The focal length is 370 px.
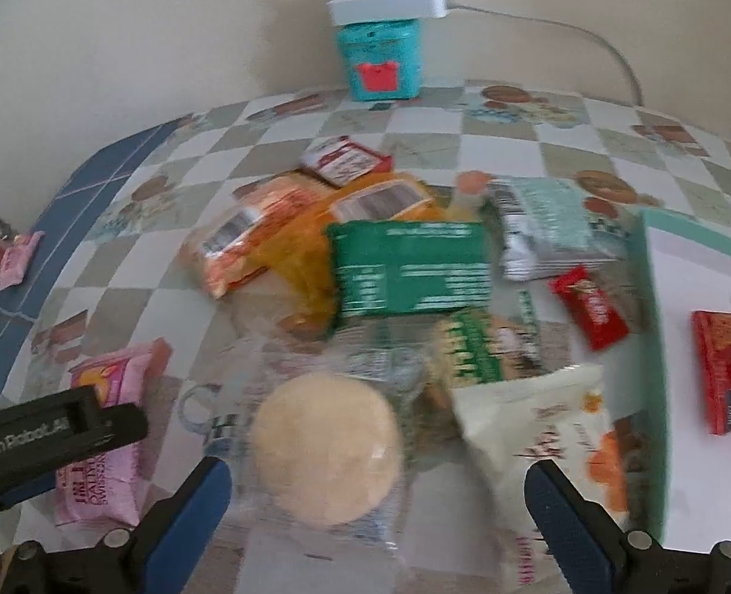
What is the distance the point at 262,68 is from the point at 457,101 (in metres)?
0.26

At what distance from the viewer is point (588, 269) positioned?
0.18 metres

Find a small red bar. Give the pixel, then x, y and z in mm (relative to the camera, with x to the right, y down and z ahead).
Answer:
(590, 309), at (109, 2, 155)

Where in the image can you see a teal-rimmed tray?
(656,350)

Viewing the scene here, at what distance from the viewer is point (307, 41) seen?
14.65 inches

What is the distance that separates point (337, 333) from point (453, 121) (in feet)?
0.83

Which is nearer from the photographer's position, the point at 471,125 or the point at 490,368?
the point at 490,368

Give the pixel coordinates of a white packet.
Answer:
(548, 429)

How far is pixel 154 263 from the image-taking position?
257 millimetres

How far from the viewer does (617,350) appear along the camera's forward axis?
0.503 ft

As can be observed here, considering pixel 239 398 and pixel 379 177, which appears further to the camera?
pixel 379 177

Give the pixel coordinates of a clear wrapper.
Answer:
[327, 446]

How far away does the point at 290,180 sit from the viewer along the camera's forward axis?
0.752 ft

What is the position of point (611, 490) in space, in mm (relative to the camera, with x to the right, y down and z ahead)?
(90, 67, 98)

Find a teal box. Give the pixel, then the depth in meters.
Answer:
[376,59], 0.315 meters

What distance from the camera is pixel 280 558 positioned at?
12.3 centimetres

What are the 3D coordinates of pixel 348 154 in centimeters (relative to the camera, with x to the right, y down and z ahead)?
(-1.2, -9.9, 24.4)

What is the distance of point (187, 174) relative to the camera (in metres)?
0.34

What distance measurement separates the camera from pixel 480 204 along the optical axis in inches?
9.04

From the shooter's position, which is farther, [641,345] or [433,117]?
[433,117]

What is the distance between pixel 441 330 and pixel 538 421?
5.6 cm

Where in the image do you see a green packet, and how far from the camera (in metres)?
(411, 273), 0.159 metres

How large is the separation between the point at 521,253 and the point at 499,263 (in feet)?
0.07
